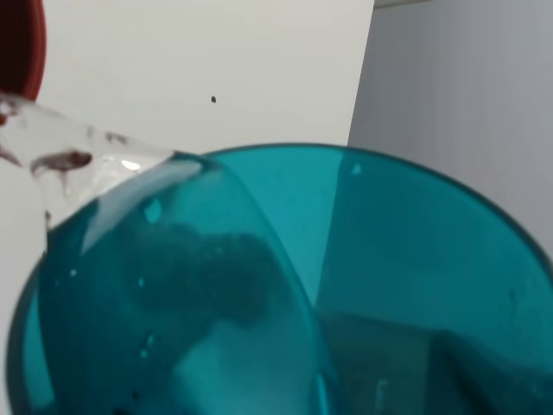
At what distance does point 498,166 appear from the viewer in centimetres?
48.4

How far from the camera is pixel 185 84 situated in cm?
26.7

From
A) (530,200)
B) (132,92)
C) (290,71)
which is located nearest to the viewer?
(132,92)

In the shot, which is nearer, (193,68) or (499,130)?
(193,68)

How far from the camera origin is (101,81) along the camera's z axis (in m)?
0.229

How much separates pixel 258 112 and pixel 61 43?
0.127 metres

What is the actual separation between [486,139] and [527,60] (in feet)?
0.260

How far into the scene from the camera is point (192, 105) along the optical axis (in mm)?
272

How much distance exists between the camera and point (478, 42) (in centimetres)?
51.3

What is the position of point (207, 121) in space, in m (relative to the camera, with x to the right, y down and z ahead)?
(-0.038, -0.047, 0.283)

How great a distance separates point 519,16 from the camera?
495 millimetres

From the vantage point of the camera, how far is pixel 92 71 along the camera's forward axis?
0.225m

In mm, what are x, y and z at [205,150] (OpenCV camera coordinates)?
(-40, -31, 285)

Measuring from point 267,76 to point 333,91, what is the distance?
0.076 meters

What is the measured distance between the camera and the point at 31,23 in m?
0.121

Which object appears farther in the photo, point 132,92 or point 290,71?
point 290,71

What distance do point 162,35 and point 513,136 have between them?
353mm
